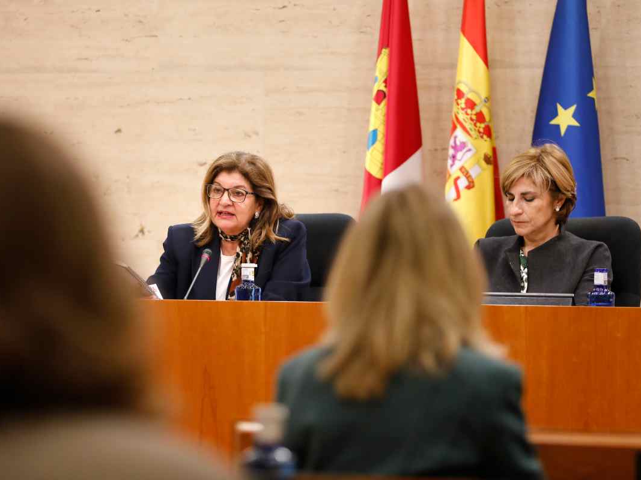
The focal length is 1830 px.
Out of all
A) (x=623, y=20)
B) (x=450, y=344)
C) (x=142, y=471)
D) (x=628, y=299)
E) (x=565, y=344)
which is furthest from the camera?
(x=623, y=20)

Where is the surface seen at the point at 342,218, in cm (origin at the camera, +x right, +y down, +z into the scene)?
(10, -10, 842)

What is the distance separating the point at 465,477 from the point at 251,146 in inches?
323

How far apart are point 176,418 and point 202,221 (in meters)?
6.89

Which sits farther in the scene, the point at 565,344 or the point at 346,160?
the point at 346,160

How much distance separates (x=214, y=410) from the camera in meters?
6.09

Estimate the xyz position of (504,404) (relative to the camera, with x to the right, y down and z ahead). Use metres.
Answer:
(0.31, 0.28, 3.07)

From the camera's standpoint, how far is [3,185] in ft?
5.10

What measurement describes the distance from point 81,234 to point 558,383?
443cm

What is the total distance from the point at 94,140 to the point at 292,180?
1.32m

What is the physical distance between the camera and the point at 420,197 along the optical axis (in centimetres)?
331

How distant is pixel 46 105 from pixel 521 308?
626 centimetres

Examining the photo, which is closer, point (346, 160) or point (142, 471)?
point (142, 471)

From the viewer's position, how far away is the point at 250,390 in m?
6.07

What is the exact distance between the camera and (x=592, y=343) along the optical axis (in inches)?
232

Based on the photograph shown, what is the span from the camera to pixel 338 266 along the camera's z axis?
3.31 meters

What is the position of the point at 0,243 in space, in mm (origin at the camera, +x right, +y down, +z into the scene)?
(-269, 3, 1536)

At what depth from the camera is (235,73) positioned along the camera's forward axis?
37.1ft

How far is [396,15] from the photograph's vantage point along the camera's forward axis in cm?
1037

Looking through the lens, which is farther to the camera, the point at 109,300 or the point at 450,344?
the point at 450,344

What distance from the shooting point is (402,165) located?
1020 centimetres

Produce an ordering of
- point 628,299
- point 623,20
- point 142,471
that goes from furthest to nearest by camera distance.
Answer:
point 623,20, point 628,299, point 142,471

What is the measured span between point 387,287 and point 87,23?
8.67 metres
